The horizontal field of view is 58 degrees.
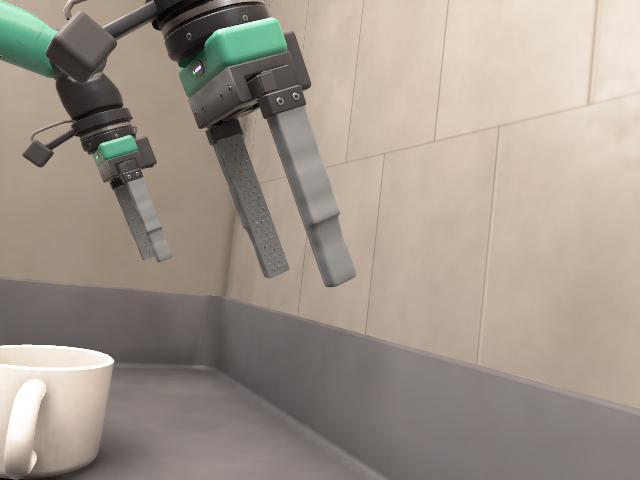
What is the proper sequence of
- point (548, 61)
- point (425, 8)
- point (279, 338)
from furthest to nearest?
point (425, 8), point (548, 61), point (279, 338)

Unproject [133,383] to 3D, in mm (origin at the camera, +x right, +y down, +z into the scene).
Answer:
(-169, 130, 519)

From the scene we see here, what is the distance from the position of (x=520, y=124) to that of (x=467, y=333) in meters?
0.331

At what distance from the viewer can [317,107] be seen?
1.499m

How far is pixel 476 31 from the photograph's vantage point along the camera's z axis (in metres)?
0.979

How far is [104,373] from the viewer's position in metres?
0.308

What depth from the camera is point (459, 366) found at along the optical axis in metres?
0.290

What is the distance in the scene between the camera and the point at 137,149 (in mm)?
670

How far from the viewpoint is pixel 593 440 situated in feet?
0.723

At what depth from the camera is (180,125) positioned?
74.06 inches

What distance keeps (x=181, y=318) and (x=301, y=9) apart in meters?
1.313

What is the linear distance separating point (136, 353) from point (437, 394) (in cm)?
38.4

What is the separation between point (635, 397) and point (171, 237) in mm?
1489

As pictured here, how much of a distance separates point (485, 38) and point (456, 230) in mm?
324

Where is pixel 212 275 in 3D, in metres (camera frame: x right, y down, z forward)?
(-0.362, 0.119, 1.931)

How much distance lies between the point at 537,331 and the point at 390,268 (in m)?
0.372

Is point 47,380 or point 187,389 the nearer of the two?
point 47,380

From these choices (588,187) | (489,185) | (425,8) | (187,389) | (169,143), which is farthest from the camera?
(169,143)

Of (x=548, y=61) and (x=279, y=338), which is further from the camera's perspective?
(x=548, y=61)

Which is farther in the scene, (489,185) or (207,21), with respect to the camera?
(489,185)

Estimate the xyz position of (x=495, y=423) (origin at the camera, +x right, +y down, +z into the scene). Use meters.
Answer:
(0.081, 0.085, 0.264)

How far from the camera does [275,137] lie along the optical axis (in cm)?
30.5

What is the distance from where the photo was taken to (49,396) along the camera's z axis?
283 millimetres
